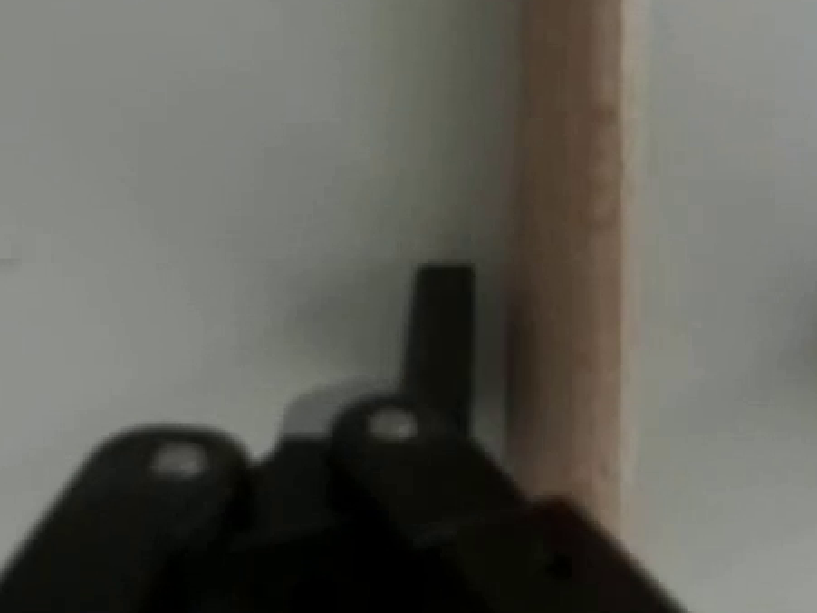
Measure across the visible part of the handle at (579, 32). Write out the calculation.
True size ≈ 1.4 cm
Edges: (523, 31), (639, 35)
Size in pixels = √((639 - 523)² + (35 - 31)²) = 116 px
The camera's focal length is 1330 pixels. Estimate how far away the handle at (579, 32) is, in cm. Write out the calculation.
Depth = focal length × true size / size in pixels = 1330 × 1.4 / 116 = 16.1 cm
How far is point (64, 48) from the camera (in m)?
0.162
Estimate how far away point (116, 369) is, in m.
0.170
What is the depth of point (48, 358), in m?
0.170
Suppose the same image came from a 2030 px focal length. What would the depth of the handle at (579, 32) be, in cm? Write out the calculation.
Depth = focal length × true size / size in pixels = 2030 × 1.4 / 116 = 24.5 cm
